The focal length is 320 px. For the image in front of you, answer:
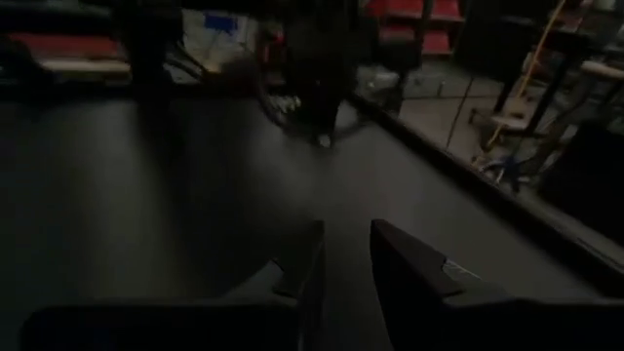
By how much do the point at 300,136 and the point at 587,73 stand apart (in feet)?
7.639

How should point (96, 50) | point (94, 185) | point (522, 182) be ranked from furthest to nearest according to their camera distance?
point (522, 182) > point (96, 50) > point (94, 185)

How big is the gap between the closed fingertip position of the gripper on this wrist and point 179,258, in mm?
193

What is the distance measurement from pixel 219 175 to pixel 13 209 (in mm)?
177

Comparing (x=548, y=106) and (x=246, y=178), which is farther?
(x=548, y=106)

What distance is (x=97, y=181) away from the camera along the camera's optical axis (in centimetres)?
31.6

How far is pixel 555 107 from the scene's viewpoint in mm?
2695

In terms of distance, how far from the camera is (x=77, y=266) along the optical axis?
0.233 m

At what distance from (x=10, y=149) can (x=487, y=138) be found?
10.112 feet

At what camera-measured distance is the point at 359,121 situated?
563 mm

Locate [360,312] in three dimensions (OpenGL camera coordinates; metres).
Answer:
(0.034, -0.102, -0.239)

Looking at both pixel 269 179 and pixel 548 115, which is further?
pixel 548 115

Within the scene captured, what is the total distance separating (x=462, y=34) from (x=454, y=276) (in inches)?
160.75

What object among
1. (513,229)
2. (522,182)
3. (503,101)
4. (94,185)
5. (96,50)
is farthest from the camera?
(503,101)

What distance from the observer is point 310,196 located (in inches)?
13.92

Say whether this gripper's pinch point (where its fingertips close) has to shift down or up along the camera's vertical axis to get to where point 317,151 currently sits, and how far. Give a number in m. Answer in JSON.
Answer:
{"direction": "up", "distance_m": 0.054}

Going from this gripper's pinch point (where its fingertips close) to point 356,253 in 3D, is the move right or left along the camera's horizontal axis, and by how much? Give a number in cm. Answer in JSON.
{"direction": "right", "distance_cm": 2.7}

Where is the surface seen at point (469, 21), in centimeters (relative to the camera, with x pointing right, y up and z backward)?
(165.7, 166.5, -338.0)

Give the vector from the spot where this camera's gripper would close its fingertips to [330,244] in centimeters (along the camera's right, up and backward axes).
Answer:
(0.4, -4.4, -18.7)

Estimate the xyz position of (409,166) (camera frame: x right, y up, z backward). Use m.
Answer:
(0.135, 0.016, -0.451)

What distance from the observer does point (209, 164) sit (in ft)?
1.225

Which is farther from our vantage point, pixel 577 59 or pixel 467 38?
pixel 467 38

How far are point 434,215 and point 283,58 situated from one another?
23.4 centimetres

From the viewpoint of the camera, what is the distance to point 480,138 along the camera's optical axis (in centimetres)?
278.3

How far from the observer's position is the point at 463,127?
2956 millimetres

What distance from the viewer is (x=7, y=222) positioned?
256 millimetres

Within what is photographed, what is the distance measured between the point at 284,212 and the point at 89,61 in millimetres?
498
